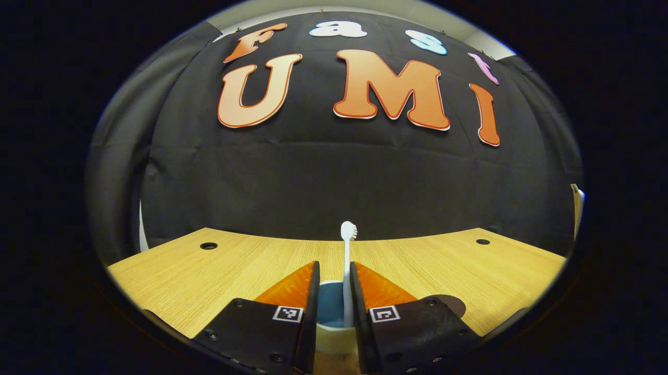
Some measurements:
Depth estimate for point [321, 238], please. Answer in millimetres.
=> Approximately 508 mm
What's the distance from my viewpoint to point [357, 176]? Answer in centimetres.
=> Approximately 46.3 cm
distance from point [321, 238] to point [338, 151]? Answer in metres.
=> Approximately 0.306 m
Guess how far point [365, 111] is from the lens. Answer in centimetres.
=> Approximately 41.4 cm
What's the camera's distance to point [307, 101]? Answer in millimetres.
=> Approximately 412 mm
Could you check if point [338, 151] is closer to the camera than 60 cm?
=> Yes
